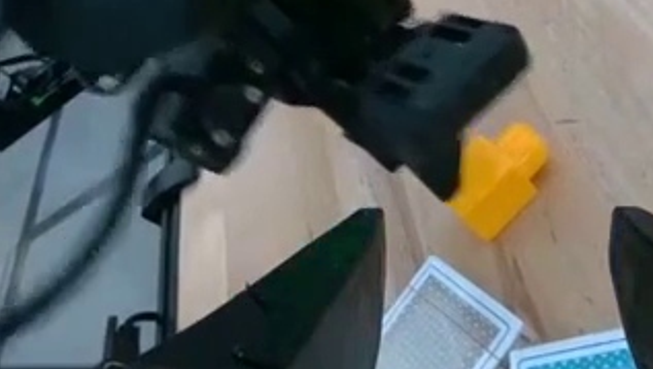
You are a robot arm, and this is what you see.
depth check: point (x=42, y=5) beyond point (x=211, y=89)? Yes or no? -> no
is point (x=392, y=304) nearer to camera compared to point (x=213, y=198)
Yes or no? -> yes
Point (x=44, y=104) further away than point (x=21, y=219)? Yes or no? -> no
